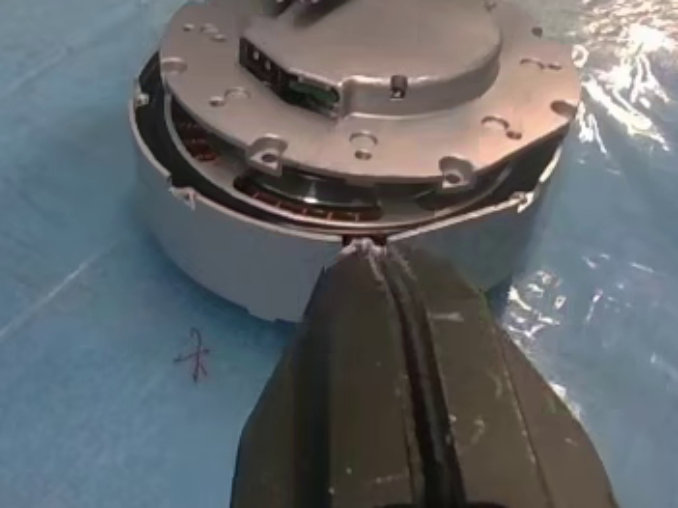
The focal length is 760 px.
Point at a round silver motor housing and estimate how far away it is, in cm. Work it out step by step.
Pixel: (398, 112)
Opposite edges: (140, 159), (567, 124)
Size in the image = √((567 - 140)² + (159 - 124)²) = 428 px
Real size ≈ 8.3 cm
Depth = focal length × real size / size in the image = 760 × 8.3 / 428 = 14.7 cm
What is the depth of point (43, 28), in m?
0.259
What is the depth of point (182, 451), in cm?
14.1
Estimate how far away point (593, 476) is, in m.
0.062
